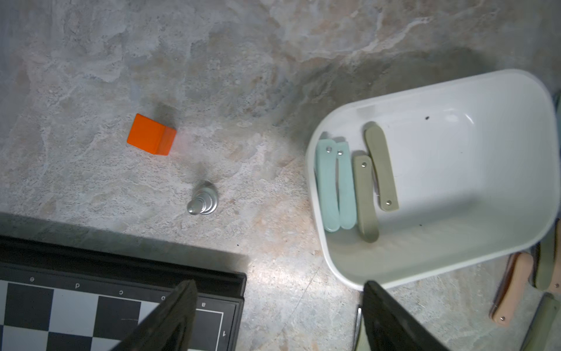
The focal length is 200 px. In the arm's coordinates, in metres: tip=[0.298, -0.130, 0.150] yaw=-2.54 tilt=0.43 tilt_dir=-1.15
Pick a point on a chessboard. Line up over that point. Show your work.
Chessboard: at (60, 304)
Going straight down, the gripper lands at: (267, 218)
Offset right in the image ≈ -0.196 m
Offset up in the image ≈ -0.062 m
Image right, in the arm's axes = (cos(yaw), sin(yaw)) = (cos(-2.54), sin(-2.54)) = (-0.824, -0.566)
Image up, in the arm's axes = (-sin(yaw), cos(yaw)) = (0.566, -0.824)
Move = offset right × image right + offset up × image up = -0.196 × (-0.824, -0.566) + (-0.062) × (0.566, -0.824) = (0.126, 0.162) m
Goal = tip + move = (0.298, -0.130) + (0.126, 0.162) = (0.424, 0.032) m
Distance to move = √(0.126² + 0.162²) = 0.205 m
Lined up before moving (within 0.02 m)? 0.205 ≥ 0.02, so no
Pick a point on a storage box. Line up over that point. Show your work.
Storage box: at (455, 182)
Going straight down, the gripper lands at: (267, 218)
Offset right in the image ≈ 0.239 m
Offset up in the image ≈ 0.037 m
Image right, in the arm's axes = (cos(yaw), sin(yaw)) = (cos(-2.54), sin(-2.54)) = (-0.824, -0.566)
Image up, in the arm's axes = (-sin(yaw), cos(yaw)) = (0.566, -0.824)
Move = offset right × image right + offset up × image up = 0.239 × (-0.824, -0.566) + 0.037 × (0.566, -0.824) = (-0.176, -0.166) m
Goal = tip + move = (0.298, -0.130) + (-0.176, -0.166) = (0.122, -0.296) m
Distance to move = √((-0.176)² + (-0.166)²) = 0.242 m
Lined up before moving (within 0.02 m)? 0.242 ≥ 0.02, so no
